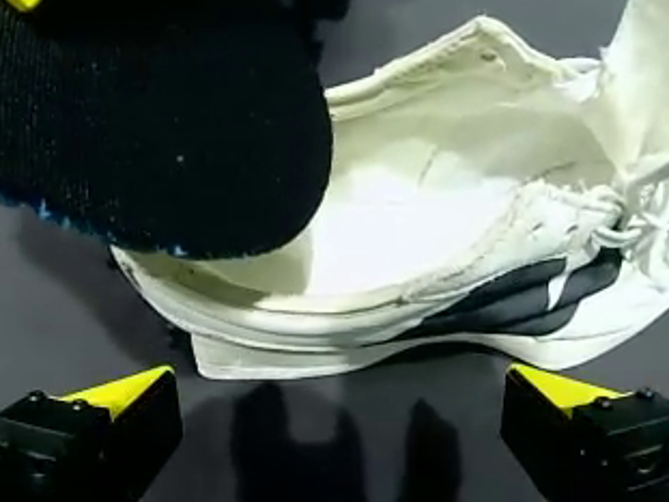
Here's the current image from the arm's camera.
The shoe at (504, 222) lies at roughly 10 cm from the camera.
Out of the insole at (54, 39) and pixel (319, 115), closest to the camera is the insole at (54, 39).
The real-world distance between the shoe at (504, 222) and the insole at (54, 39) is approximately 10 cm.
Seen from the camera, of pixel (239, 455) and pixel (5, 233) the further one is pixel (5, 233).
